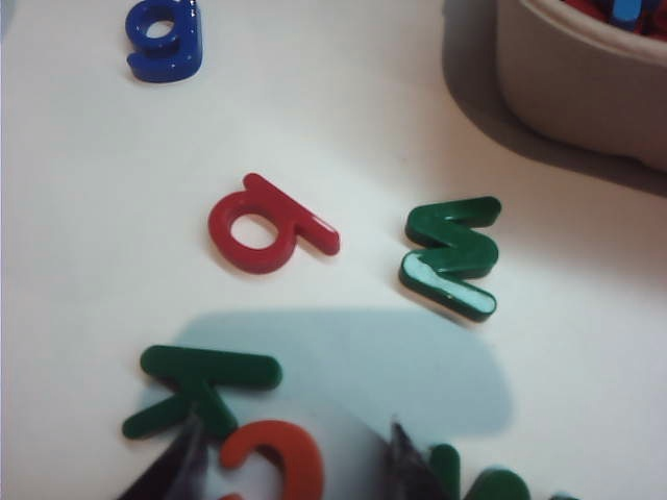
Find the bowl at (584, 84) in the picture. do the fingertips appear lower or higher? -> The fingertips are lower in the picture.
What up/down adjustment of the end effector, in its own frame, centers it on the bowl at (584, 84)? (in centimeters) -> It's 5.8 cm up in the gripper's frame.
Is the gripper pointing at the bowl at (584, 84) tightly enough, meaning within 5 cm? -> nope
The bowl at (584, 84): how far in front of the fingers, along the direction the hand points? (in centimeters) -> 4.5 cm in the pointing direction.
